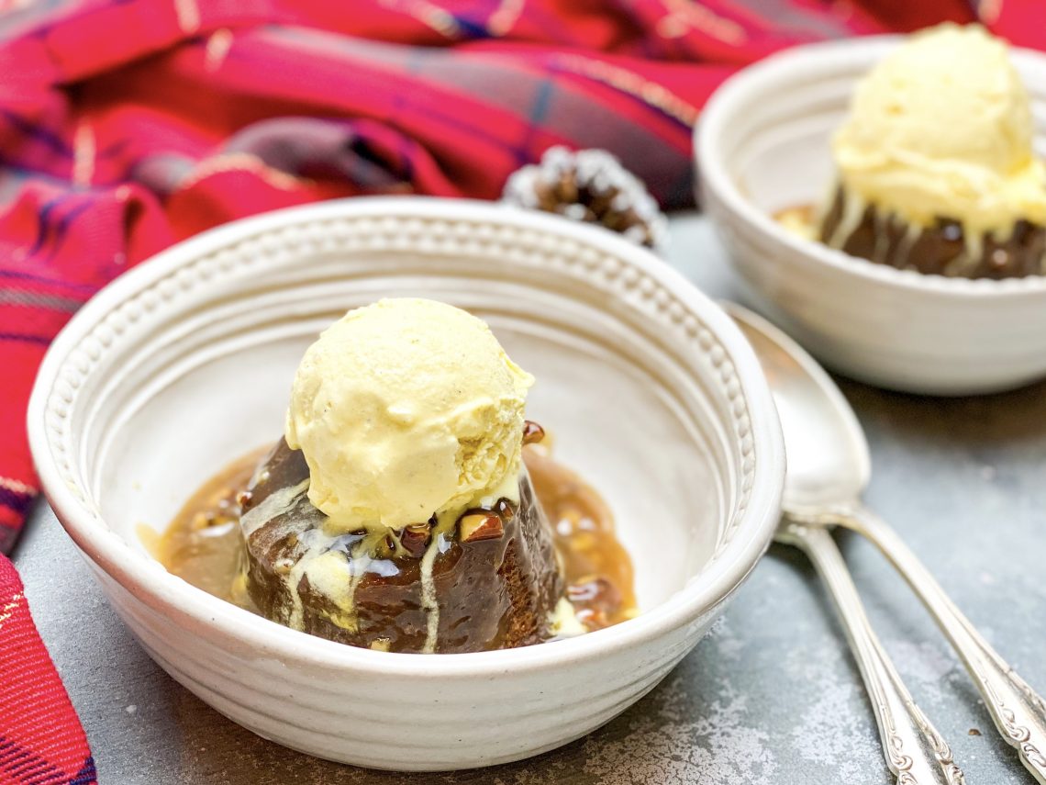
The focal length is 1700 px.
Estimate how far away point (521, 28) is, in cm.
54.4
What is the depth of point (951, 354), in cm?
42.7
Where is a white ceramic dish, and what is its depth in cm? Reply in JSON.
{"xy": [233, 387], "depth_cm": 39.6}
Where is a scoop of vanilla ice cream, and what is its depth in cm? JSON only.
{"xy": [407, 416], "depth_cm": 32.2}
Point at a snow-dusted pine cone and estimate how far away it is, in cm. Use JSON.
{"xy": [589, 195], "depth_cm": 46.9}
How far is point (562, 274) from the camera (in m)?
0.40
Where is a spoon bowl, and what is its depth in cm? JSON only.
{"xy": [809, 420], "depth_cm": 42.0}
